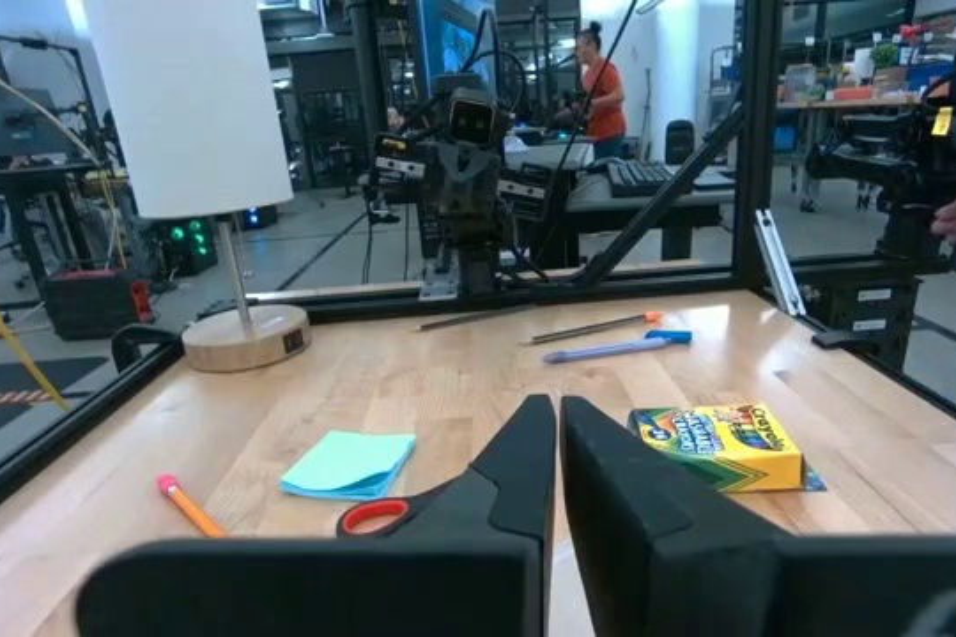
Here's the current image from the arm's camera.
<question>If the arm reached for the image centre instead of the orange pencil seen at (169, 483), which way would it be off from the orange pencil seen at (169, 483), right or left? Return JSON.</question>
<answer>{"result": "right"}</answer>
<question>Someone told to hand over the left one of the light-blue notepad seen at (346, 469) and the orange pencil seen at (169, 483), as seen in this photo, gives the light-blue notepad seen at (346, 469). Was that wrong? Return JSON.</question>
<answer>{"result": "yes"}</answer>
